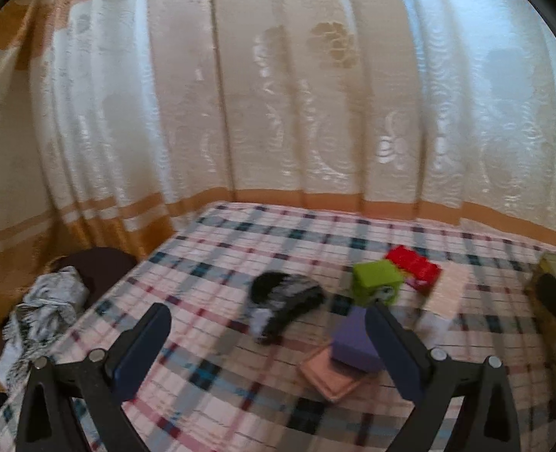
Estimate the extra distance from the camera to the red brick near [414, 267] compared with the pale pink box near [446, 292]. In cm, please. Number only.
6.4

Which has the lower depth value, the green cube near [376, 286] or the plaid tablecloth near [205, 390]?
plaid tablecloth

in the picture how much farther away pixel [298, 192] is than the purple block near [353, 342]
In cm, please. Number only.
25.2

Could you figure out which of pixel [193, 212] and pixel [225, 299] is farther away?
pixel [193, 212]

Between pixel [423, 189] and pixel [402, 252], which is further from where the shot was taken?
pixel [423, 189]

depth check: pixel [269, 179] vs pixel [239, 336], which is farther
pixel [269, 179]

